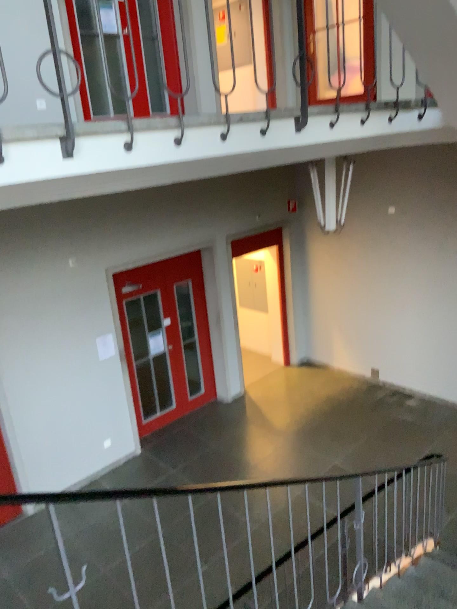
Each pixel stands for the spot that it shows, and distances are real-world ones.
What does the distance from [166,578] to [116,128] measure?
88.3 inches

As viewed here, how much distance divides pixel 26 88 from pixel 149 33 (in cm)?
63

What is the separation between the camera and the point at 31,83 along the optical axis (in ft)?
6.36

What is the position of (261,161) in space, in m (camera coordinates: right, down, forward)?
(0.20, -0.79, 2.94)

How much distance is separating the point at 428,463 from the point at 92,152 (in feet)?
11.3

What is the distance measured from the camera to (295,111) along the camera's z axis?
2947 mm

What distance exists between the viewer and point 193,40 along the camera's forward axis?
2363 mm

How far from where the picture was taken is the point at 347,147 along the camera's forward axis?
11.1 ft

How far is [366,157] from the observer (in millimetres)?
4598

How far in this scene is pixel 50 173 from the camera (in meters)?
2.12

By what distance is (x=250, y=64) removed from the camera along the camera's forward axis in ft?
8.60

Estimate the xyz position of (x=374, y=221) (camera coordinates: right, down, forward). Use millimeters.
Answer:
(1402, -734, 4887)

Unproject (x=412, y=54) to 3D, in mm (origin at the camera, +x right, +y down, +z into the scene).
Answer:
(907, -1197, 2510)

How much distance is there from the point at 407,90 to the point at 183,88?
1.86 metres

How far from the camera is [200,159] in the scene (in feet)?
8.40

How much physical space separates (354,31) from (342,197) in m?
1.88

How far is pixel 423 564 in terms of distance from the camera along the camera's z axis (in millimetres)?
3908
